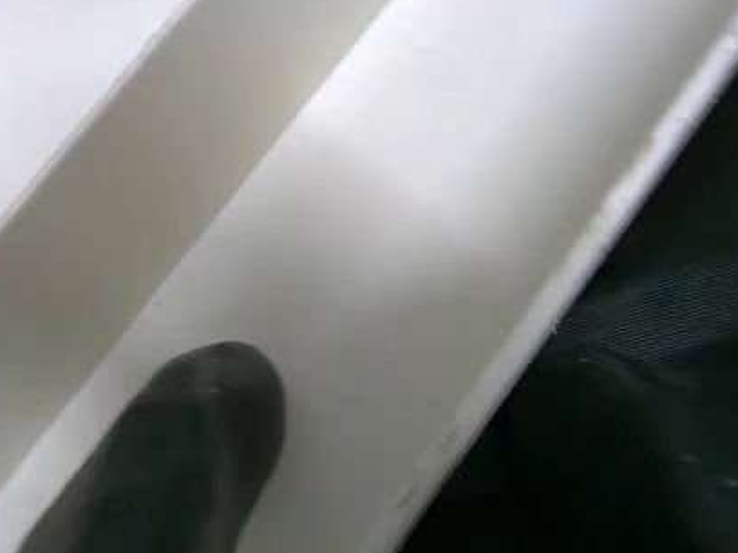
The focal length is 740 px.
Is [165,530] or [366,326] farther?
[366,326]

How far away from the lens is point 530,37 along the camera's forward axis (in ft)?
0.45

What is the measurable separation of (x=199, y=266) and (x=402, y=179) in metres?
0.04

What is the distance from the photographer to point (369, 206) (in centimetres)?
12.7

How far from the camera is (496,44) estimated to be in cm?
14.0

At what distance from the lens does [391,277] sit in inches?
4.63

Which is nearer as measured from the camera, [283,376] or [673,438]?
[673,438]

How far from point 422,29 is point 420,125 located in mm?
22

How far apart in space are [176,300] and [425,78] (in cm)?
6.1

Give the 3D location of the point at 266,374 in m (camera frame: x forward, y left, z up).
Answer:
(0.104, 0.015, -0.014)

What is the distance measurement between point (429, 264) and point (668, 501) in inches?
2.28

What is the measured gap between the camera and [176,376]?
0.08m

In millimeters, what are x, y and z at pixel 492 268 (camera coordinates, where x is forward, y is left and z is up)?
(105, -17, 1)

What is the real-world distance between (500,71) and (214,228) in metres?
0.06

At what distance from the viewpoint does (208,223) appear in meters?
0.13

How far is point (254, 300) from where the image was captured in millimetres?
126

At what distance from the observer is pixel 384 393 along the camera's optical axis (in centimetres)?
10.2

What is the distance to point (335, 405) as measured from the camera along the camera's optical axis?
107mm

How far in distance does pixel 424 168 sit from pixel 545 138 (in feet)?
0.07

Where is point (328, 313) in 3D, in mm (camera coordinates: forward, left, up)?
(121, 7, -6)
